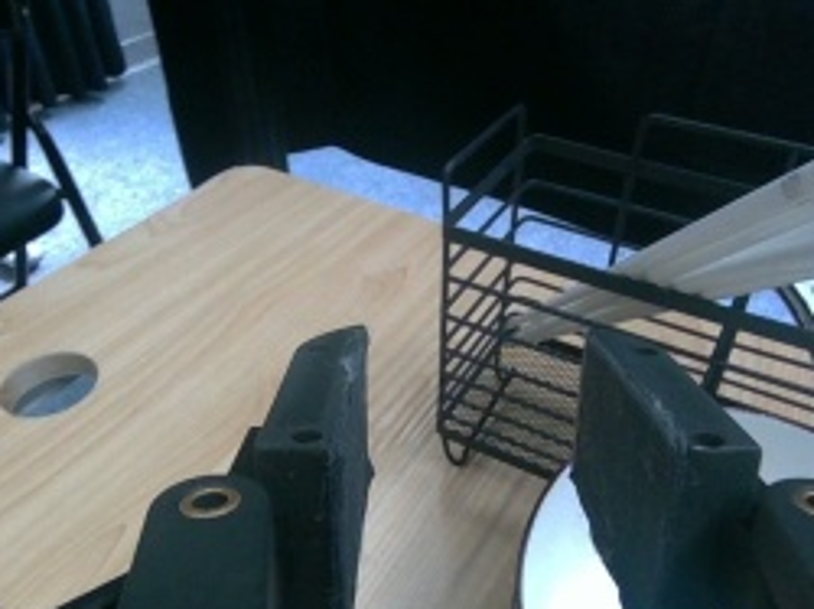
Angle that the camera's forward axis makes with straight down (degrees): 53°
